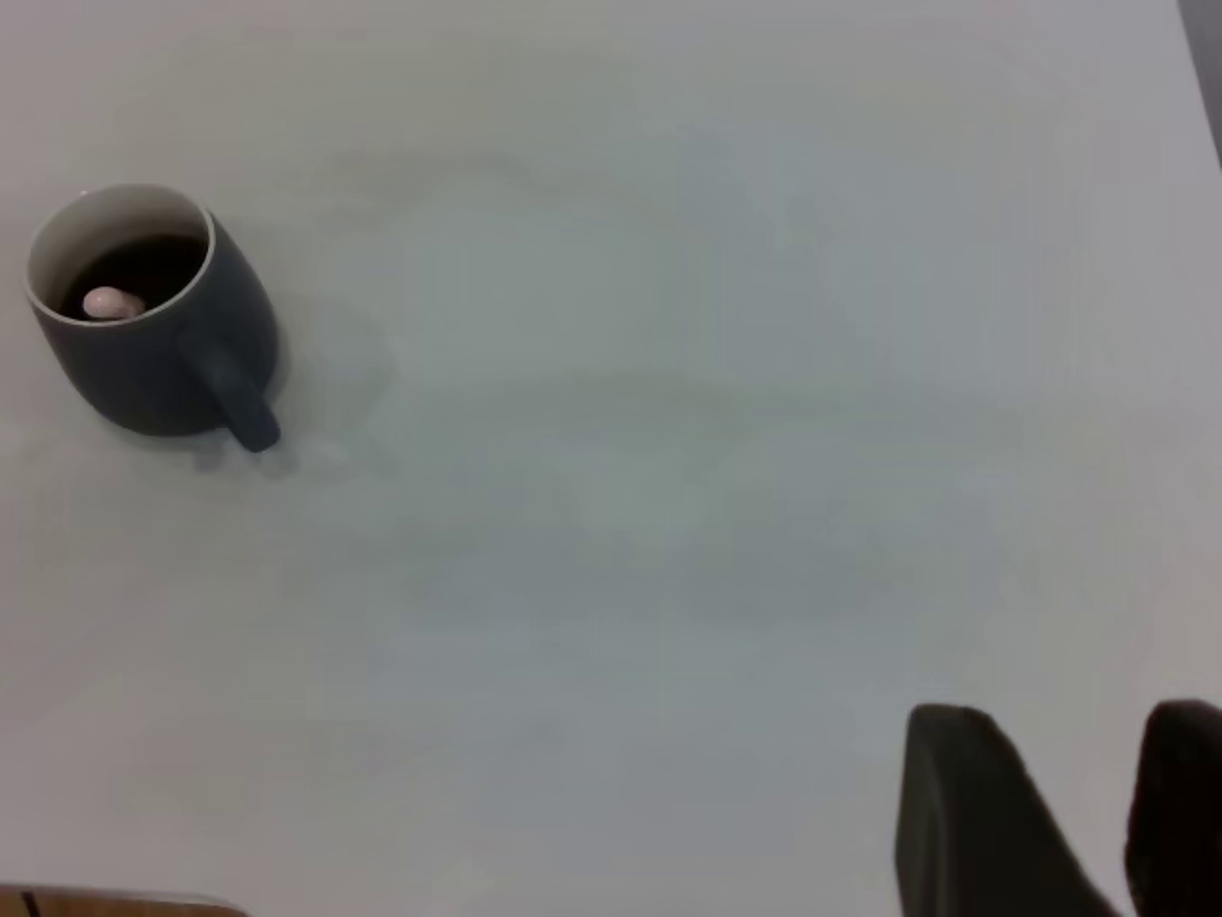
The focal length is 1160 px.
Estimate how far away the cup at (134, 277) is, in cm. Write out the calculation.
Actual size ≈ 11.5 cm
Opposite edges: (89, 193), (216, 426)
Size in pixels = √((216 - 89)² + (426 - 193)²) = 265 px
Depth = focal length · actual size / size in pixels = 1160 · 11.5 / 265 = 50.3 cm
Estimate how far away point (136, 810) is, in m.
0.465
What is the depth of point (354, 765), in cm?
47.5
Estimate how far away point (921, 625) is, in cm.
50.8
